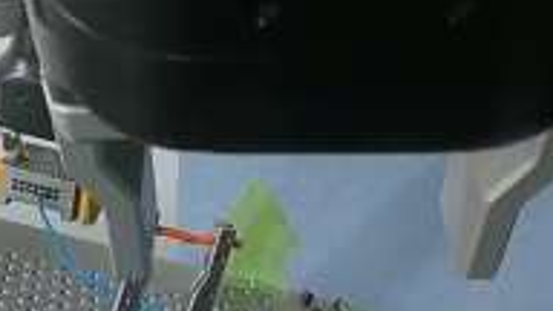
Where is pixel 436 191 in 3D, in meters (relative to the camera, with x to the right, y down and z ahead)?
(0.189, 0.043, 1.047)

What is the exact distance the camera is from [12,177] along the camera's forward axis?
1.568 feet

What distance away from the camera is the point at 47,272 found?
1.969 feet

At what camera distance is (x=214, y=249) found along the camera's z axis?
277 mm

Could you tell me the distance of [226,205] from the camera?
976 mm

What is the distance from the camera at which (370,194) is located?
3.373 ft

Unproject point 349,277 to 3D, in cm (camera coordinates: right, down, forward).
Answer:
(7.8, 13.0, 92.7)

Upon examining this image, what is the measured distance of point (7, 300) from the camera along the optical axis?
0.539 meters

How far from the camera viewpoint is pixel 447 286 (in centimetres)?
93.7

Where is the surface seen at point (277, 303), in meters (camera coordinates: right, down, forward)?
(0.001, 0.118, 0.691)

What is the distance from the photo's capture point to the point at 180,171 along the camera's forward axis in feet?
3.302

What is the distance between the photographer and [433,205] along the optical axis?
3.380 ft
